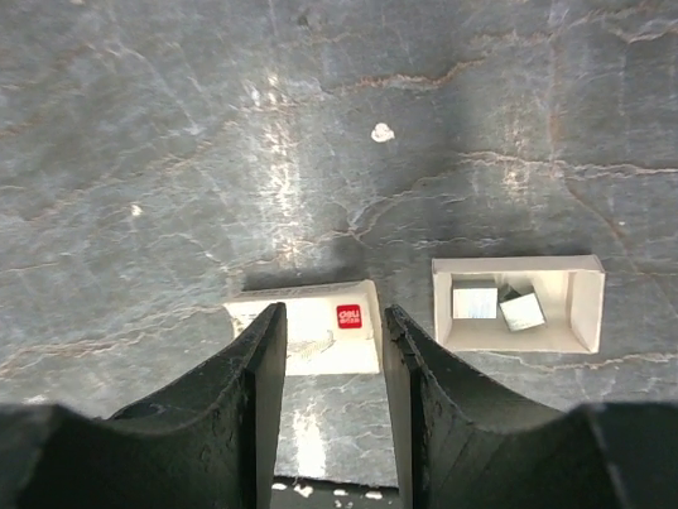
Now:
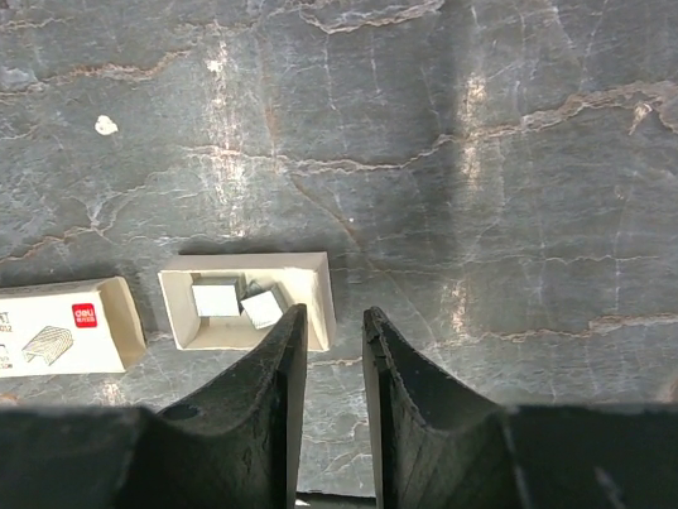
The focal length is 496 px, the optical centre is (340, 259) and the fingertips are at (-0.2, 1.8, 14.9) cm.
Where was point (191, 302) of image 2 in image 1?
[449, 304]
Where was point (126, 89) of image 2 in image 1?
[411, 98]
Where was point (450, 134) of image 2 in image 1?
out of view
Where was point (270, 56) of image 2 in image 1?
[565, 64]
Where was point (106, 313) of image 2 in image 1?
[370, 315]
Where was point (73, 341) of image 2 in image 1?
[334, 342]
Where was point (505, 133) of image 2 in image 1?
out of view
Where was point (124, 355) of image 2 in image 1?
[379, 356]
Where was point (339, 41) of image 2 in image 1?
[639, 48]
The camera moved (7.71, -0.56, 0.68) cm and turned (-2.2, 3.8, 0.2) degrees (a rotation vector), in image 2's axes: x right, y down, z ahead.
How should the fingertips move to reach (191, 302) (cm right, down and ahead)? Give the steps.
Match in image 1: (449, 304)
Lens distortion: small
Corrected for the turn = (449, 304) rotated by (2.2, -3.8, -0.2) degrees = (415, 284)
Shift in x = 415 - 191 = 224 px
Pixels from centre = 415 - 340 = 75 px
Depth = (focal length * move right - pixels from centre * move ahead) / shift = (496 * 7.71 - 75 * 0.68) / 224 = (3824.16 - 51) / 224 = 3773.16 / 224 = 16.8 cm
Right of the camera = (x - centre x) * depth / focal length = (191 - 340) * 16.8 / 496 = -5.0 cm
Down from the camera = (y - centre y) * depth / focal length = (302 - 259) * 16.8 / 496 = 1.5 cm
From the fingertips = (right, down, depth) - fingertips = (-5.0, 1.5, 16.8) - (-0.2, 1.8, 14.9) = (-4.8, -0.3, 1.9) cm
Would the fingertips close on that exact spot? maybe
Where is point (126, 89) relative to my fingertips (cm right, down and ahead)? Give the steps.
Match in image 1: (411, 98)
Lens distortion: small
Corrected for the turn = (411, 98) rotated by (2.2, -3.8, -0.2) degrees = (378, 78)
Shift in x = 378 - 126 = 252 px
Pixels from centre = 378 - 340 = 38 px
Depth = (focal length * move right - pixels from centre * move ahead) / shift = (496 * 7.71 - 38 * 0.68) / 252 = (3824.16 - 25.84) / 252 = 3798.32 / 252 = 15.1 cm
Right of the camera = (x - centre x) * depth / focal length = (126 - 340) * 15.1 / 496 = -6.5 cm
Down from the camera = (y - centre y) * depth / focal length = (89 - 259) * 15.1 / 496 = -5.2 cm
From the fingertips = (right, down, depth) - fingertips = (-6.5, -5.2, 15.1) - (-0.2, 1.8, 14.9) = (-6.3, -7.0, 0.2) cm
Would the fingertips close on that exact spot? no
